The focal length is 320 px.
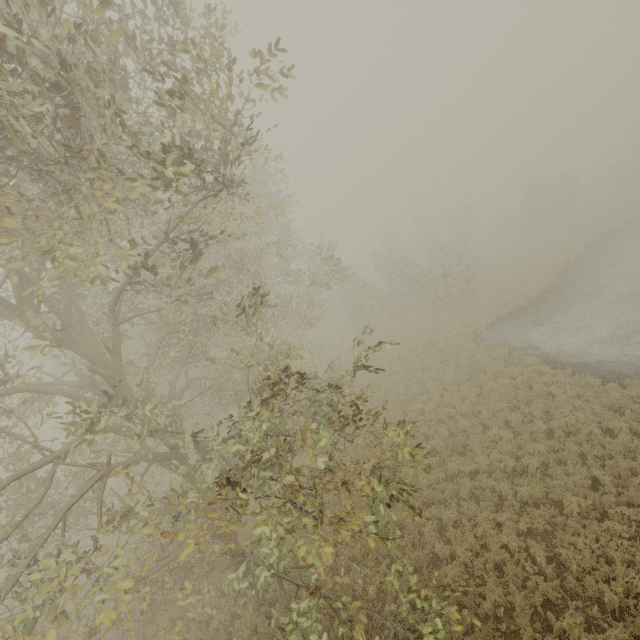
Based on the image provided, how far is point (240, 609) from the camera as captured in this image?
35.4 feet

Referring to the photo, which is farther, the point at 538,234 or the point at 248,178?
the point at 538,234

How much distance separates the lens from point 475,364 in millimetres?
17703

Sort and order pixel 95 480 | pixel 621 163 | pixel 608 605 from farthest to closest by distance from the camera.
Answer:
pixel 621 163 → pixel 608 605 → pixel 95 480

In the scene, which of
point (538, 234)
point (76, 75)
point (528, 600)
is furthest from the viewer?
point (538, 234)

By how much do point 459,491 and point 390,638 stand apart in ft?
22.2

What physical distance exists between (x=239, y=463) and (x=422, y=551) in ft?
25.5

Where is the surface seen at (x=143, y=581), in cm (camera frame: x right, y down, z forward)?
(-440, 652, 798)

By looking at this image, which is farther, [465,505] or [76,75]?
[465,505]

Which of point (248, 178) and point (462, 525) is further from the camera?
point (248, 178)

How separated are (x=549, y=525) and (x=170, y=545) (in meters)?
12.6

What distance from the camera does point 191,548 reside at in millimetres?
4887

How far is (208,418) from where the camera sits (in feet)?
64.5

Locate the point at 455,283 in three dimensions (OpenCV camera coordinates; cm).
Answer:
(1150, -310, 2716)

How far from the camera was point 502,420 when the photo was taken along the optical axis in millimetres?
14086

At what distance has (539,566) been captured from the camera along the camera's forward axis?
911 cm

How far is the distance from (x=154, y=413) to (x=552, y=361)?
18.5 meters

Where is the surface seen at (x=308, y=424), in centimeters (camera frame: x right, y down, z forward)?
(-20, 186, 570)
